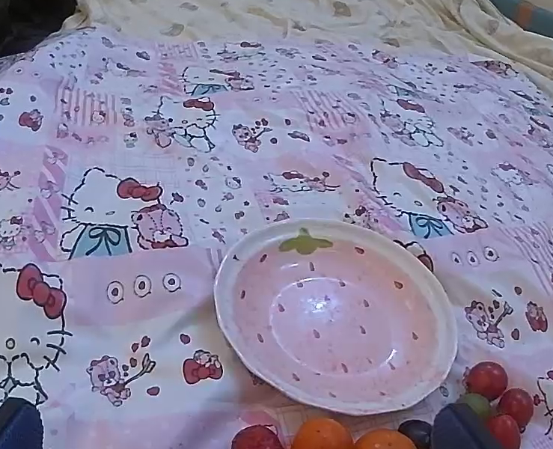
(1) What's the distance from my viewpoint to pixel x=459, y=342? (Unit: cm)
Solution: ~35.6 cm
(2) What distance separates pixel x=64, y=428 from the camera? (Unit: cm)
Solution: ~23.4 cm
(3) Give the depth of pixel x=304, y=20 relative to the camera. (Unit: cm)
Solution: ~108.4 cm
